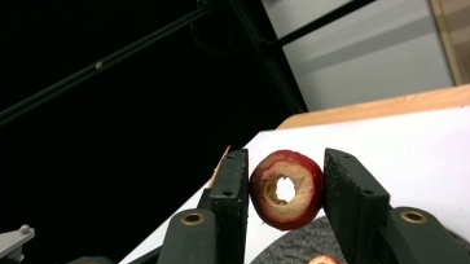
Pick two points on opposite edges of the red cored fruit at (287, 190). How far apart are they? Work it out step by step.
True span ≈ 2.3 cm
Endpoints: (250, 186), (320, 194)
Apparent span = √((320 - 250)² + (194 - 186)²) = 70 px
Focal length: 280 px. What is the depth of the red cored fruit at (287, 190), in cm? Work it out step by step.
Distance from the camera = focal length × true span / apparent span = 280 × 2.3 / 70 = 9.2 cm
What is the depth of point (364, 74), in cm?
150.4
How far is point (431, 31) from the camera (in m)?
1.210
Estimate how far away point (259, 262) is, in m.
0.267
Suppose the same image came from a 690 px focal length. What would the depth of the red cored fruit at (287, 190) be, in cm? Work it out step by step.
Distance from the camera = focal length × true span / apparent span = 690 × 2.3 / 70 = 22.7 cm
